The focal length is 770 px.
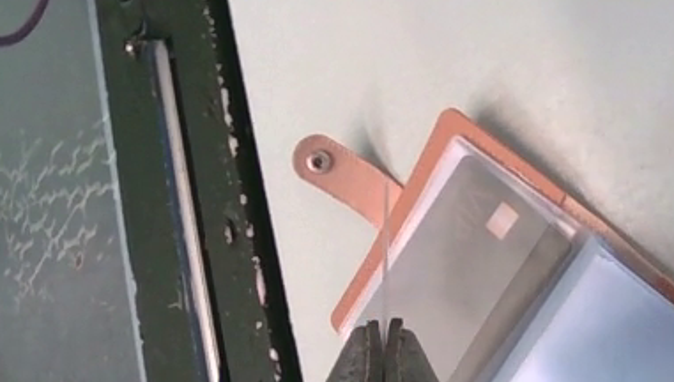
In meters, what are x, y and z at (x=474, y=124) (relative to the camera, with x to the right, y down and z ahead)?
(0.050, -0.023, 0.272)

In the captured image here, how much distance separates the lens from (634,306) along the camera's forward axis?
0.216 m

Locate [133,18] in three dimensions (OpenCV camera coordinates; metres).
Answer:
(-0.124, -0.105, 0.490)

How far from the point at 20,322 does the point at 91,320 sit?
0.426 feet

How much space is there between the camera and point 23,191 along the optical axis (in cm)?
61.1

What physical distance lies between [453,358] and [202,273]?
186 mm

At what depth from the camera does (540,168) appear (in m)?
0.260

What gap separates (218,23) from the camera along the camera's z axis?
42.8 centimetres

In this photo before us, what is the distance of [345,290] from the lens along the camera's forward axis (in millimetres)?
331

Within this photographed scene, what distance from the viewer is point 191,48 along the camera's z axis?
0.441 meters

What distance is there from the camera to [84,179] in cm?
52.9

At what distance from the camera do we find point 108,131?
50.6cm

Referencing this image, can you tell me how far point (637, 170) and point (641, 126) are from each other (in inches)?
0.54

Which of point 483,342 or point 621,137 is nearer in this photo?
point 621,137

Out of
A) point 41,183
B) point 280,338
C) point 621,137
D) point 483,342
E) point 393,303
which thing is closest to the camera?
point 621,137

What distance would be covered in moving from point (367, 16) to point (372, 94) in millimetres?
35

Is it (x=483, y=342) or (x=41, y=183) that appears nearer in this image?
(x=483, y=342)

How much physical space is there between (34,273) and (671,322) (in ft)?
1.619

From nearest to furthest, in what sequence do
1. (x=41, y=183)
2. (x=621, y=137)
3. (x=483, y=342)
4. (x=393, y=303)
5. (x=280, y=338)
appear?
1. (x=621, y=137)
2. (x=483, y=342)
3. (x=393, y=303)
4. (x=280, y=338)
5. (x=41, y=183)

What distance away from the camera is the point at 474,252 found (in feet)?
0.871

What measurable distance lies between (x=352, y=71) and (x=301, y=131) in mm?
42

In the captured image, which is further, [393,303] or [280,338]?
[280,338]

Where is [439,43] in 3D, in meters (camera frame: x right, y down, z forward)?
(0.041, -0.057, 0.302)
